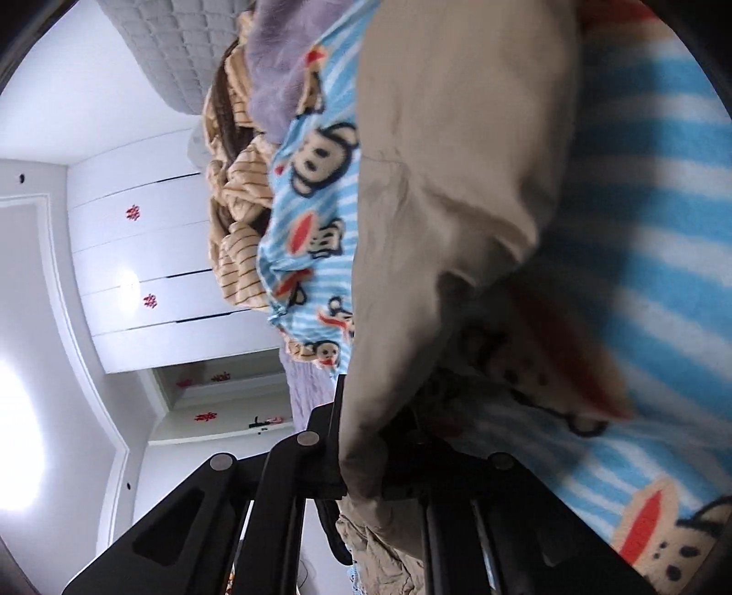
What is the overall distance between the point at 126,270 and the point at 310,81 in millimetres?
2369

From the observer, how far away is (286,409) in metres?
2.65

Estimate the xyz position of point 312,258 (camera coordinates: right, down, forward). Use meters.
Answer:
(-0.051, -0.061, 0.309)

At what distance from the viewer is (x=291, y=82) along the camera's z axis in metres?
0.15

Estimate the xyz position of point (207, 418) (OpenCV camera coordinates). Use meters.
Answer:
(-1.590, 1.102, 2.516)

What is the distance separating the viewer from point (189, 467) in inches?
74.69

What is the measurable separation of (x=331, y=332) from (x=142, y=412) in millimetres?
3355

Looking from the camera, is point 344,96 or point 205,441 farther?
point 205,441

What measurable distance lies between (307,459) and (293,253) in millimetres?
262

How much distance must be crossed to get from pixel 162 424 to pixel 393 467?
3.35 metres

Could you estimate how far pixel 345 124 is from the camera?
0.489ft

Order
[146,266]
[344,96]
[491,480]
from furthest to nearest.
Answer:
[146,266], [344,96], [491,480]

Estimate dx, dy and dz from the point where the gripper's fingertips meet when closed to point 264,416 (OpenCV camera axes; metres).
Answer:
(-0.918, 0.968, 2.388)

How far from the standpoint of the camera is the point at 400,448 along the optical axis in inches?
3.17

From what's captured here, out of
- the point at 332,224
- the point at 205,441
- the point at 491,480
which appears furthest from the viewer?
the point at 205,441

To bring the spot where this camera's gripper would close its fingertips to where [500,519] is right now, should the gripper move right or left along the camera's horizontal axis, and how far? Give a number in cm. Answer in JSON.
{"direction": "right", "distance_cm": 3.3}

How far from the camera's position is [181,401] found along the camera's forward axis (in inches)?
113.49

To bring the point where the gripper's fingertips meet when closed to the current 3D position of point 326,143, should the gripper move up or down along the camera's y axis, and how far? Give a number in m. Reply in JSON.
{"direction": "up", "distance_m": 0.153}

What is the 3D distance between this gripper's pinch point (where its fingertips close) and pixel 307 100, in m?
0.19

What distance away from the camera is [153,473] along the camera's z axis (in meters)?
1.75

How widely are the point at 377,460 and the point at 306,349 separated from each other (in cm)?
46.2

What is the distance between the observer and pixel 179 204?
1.66m

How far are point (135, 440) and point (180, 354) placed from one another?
1.27 meters

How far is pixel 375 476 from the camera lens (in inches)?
2.87

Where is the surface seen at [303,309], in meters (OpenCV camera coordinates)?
(-0.076, -0.006, 0.383)

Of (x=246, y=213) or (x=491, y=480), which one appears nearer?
(x=491, y=480)

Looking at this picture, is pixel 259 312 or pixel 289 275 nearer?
pixel 289 275
